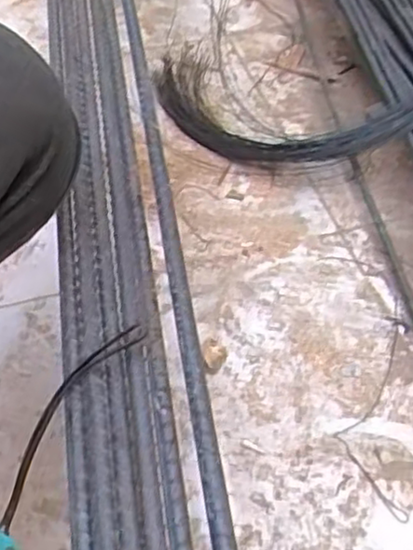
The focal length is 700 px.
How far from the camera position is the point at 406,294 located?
0.661 metres

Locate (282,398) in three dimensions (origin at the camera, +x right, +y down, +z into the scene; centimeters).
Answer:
(6.4, 10.4, 59.9)

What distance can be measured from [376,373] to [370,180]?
0.243m

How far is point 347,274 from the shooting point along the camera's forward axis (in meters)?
0.687

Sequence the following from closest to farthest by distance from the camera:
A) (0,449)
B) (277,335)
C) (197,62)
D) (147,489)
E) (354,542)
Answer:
(147,489)
(354,542)
(0,449)
(277,335)
(197,62)

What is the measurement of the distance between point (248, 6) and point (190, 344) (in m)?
0.788

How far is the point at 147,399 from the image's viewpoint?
365 millimetres

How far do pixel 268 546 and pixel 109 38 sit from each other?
0.428 metres

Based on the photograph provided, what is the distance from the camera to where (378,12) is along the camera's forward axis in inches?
34.66

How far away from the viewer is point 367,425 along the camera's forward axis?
58.3 cm

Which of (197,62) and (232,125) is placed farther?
(197,62)

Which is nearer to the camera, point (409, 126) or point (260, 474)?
point (260, 474)

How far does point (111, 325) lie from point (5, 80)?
14.6 cm

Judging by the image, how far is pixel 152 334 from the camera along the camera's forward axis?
15.41 inches

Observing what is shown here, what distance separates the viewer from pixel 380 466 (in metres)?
0.559

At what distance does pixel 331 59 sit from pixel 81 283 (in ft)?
2.087

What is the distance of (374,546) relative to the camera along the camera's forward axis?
20.46 inches

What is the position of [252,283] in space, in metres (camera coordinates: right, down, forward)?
(0.044, 0.008, 0.681)

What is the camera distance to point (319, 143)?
73.1cm

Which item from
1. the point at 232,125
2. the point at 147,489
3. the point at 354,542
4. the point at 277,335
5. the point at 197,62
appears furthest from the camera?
the point at 197,62

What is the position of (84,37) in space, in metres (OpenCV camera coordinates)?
(-0.106, -0.207, 0.598)

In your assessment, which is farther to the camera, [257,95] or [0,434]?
[257,95]

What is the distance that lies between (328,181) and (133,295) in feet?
1.321
